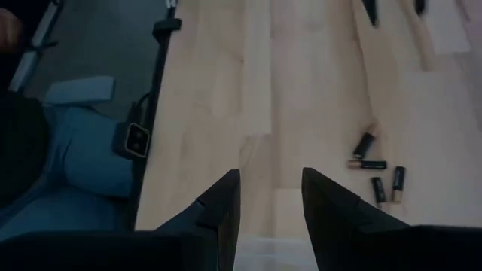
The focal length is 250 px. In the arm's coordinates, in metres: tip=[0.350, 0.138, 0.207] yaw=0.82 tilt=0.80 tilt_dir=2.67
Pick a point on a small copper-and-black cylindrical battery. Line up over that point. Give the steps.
Small copper-and-black cylindrical battery: at (380, 196)
Going straight down, the gripper lands at: (298, 218)
Error right in the image: about 0.096 m
Error up in the image: about 0.021 m
Image right, in the arm's axes = (cos(yaw), sin(yaw)) = (cos(0.82), sin(0.82)) = (0.682, 0.731)
Image up, in the arm's axes = (-sin(yaw), cos(yaw)) = (-0.731, 0.682)
Move = error right * image right + error up * image up = 0.096 * (0.682, 0.731) + 0.021 * (-0.731, 0.682) = (0.050, 0.084) m
New position = tip + move = (0.350, 0.138) + (0.050, 0.084) = (0.400, 0.222) m
Distance to move = sqrt(0.050^2 + 0.084^2) = 0.098 m
Lined up before moving (within 0.02 m)? 0.098 >= 0.02, so no
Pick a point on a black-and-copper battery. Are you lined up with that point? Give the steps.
Black-and-copper battery: at (399, 176)
Going straight down, the gripper lands at: (298, 218)
Error right in the image: about 0.120 m
Error up in the image: about 0.044 m
Image right, in the arm's axes = (cos(yaw), sin(yaw)) = (cos(0.82), sin(0.82)) = (0.682, 0.731)
Image up, in the arm's axes = (-sin(yaw), cos(yaw)) = (-0.731, 0.682)
Move = error right * image right + error up * image up = 0.120 * (0.682, 0.731) + 0.044 * (-0.731, 0.682) = (0.050, 0.118) m
New position = tip + move = (0.350, 0.138) + (0.050, 0.118) = (0.400, 0.256) m
Distance to move = sqrt(0.050^2 + 0.118^2) = 0.128 m
Lined up (within 0.02 m)? 0.128 >= 0.02, so no
